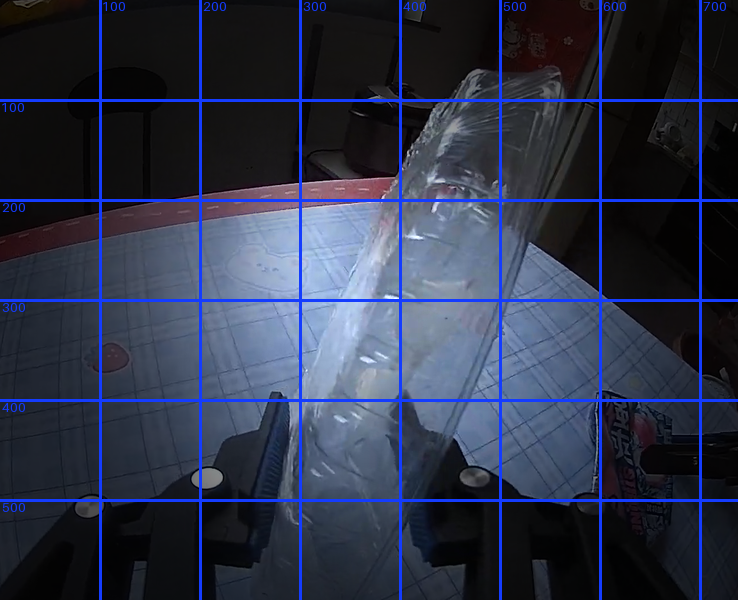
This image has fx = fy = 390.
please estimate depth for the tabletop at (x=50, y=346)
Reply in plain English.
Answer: About 197 mm from the camera.
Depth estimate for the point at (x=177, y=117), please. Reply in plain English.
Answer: Approximately 959 mm.
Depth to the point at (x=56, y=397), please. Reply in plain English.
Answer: I'd estimate 174 mm.
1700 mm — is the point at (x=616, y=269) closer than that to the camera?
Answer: no
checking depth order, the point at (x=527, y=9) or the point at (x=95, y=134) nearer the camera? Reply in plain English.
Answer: I'd say the point at (x=95, y=134).
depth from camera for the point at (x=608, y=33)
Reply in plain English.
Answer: Somewhere near 957 mm.
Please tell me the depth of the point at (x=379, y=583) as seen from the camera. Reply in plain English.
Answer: 152 mm, roughly.
